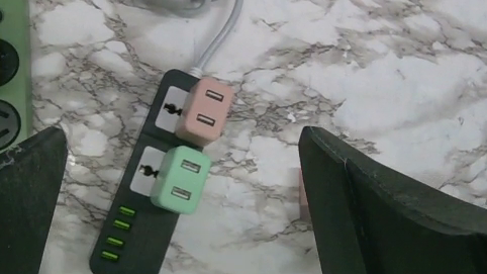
If this photo were flipped vertically, would the black power strip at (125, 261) appear on the right or left side of the gripper?
left
To shove the black power strip toward the middle of the image, which side of it do you press on, right or left?
left
